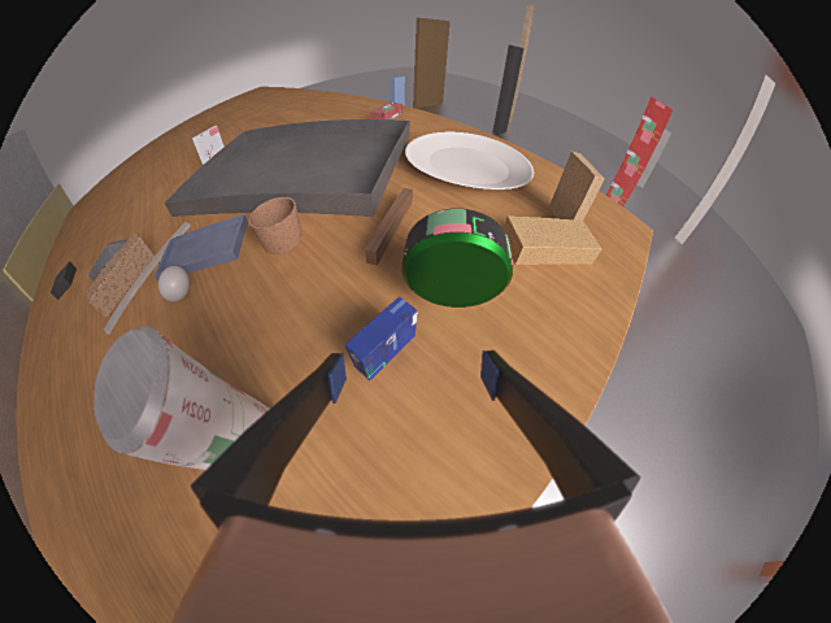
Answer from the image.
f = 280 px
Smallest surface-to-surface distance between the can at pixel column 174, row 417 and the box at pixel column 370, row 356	2.7 inches
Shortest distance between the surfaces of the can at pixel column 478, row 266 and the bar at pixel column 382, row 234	1.4 inches
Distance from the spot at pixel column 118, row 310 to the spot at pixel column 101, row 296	1.5 inches
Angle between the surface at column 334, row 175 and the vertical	90 degrees
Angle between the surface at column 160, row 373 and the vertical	46 degrees
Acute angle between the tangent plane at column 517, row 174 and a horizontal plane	23 degrees
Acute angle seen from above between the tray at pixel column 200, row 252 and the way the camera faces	74 degrees
